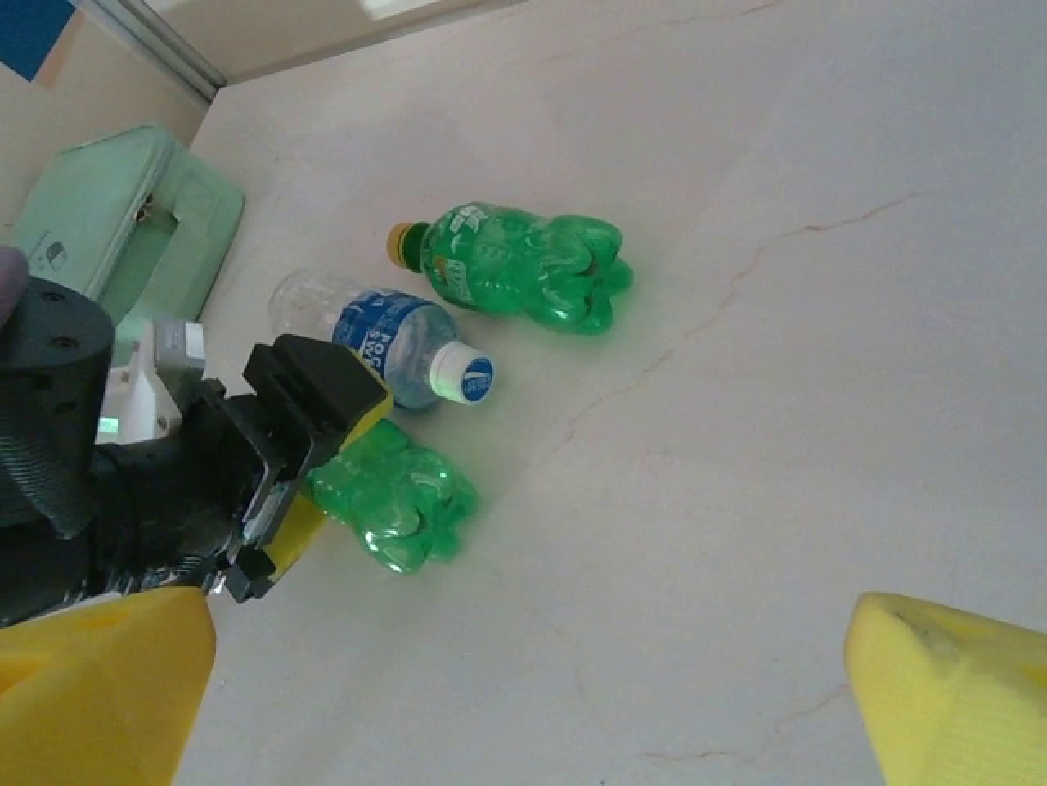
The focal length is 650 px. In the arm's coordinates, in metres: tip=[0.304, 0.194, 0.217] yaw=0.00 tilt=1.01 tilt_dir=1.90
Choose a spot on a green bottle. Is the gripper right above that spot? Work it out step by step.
Green bottle: at (496, 261)
Where the gripper would land: (757, 680)
Gap right in the image ≈ -0.092 m
Gap up in the image ≈ 0.199 m
Image right, in the arm's axes = (cos(yaw), sin(yaw)) = (cos(0.00), sin(0.00)) = (1.000, 0.000)
Image up, in the arm's axes = (-sin(yaw), cos(yaw)) = (0.000, 1.000)
Move = gap right × image right + gap up × image up = -0.092 × (1.000, 0.000) + 0.199 × (0.000, 1.000) = (-0.092, 0.199) m
Target = tip + move = (0.304, 0.194) + (-0.092, 0.199) = (0.212, 0.393) m
Distance to move = √((-0.092)² + 0.199²) = 0.219 m
Lined up (within 0.02 m)? 0.219 ≥ 0.02, so no
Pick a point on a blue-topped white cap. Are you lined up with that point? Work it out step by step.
Blue-topped white cap: at (460, 372)
Where the gripper would land: (757, 680)
Gap right in the image ≈ -0.119 m
Gap up in the image ≈ 0.146 m
Image right, in the arm's axes = (cos(yaw), sin(yaw)) = (cos(0.00), sin(0.00)) = (1.000, 0.000)
Image up, in the arm's axes = (-sin(yaw), cos(yaw)) = (0.000, 1.000)
Move = gap right × image right + gap up × image up = -0.119 × (1.000, 0.000) + 0.146 × (0.000, 1.000) = (-0.119, 0.146) m
Target = tip + move = (0.304, 0.194) + (-0.119, 0.146) = (0.185, 0.340) m
Distance to move = √((-0.119)² + 0.146²) = 0.188 m
Lined up (within 0.02 m)? 0.188 ≥ 0.02, so no
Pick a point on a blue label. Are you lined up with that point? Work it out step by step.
Blue label: at (368, 323)
Where the gripper would land: (757, 680)
Gap right in the image ≈ -0.168 m
Gap up in the image ≈ 0.180 m
Image right, in the arm's axes = (cos(yaw), sin(yaw)) = (cos(0.00), sin(0.00)) = (1.000, 0.000)
Image up, in the arm's axes = (-sin(yaw), cos(yaw)) = (0.000, 1.000)
Move = gap right × image right + gap up × image up = -0.168 × (1.000, 0.000) + 0.180 × (0.000, 1.000) = (-0.168, 0.180) m
Target = tip + move = (0.304, 0.194) + (-0.168, 0.180) = (0.136, 0.374) m
Distance to move = √((-0.168)² + 0.180²) = 0.246 m
Lined up (within 0.02 m)? 0.246 ≥ 0.02, so no
